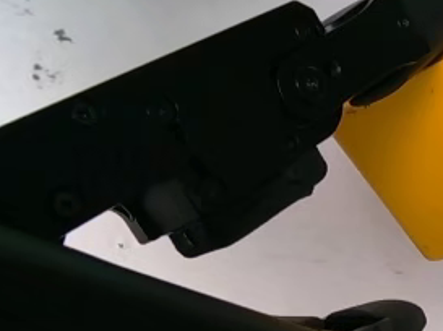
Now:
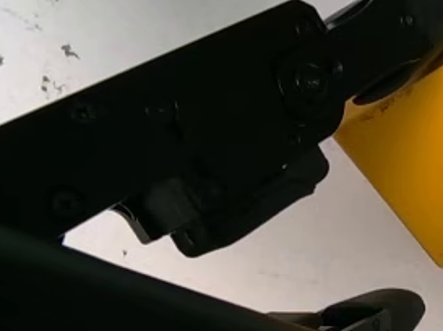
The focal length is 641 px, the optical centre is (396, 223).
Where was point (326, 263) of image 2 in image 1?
[334, 241]
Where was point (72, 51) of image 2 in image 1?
[66, 35]
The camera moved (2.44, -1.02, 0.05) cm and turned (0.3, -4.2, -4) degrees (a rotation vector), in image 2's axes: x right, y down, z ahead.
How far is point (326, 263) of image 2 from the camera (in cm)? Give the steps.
In image 1: (334, 241)
Lens distortion: small
With the camera's turn undone = (334, 241) rotated by (-0.3, 4.2, 4) degrees = (380, 242)
Disparity in x = 380 − 326 = 54 px
Pixels from centre = 380 − 396 = -16 px
Depth = (focal length × move right − pixels from centre × move ahead) / disparity = (641 × 2.44 − (-16) × 0.05) / 54 = (1564.04 − (-0.8)) / 54 = 1564.84 / 54 = 29.0 cm
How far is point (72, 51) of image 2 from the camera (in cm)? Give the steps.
In image 1: (66, 35)
Lens distortion: small
With the camera's turn undone = (66, 35) rotated by (-0.3, 4.2, 4) degrees = (137, 25)
Disparity in x = 137 − 72 = 65 px
Pixels from centre = 137 − 396 = -259 px
Depth = (focal length × move right − pixels from centre × move ahead) / disparity = (641 × 2.44 − (-259) × 0.05) / 65 = (1564.04 − (-12.95)) / 65 = 1576.99 / 65 = 24.3 cm
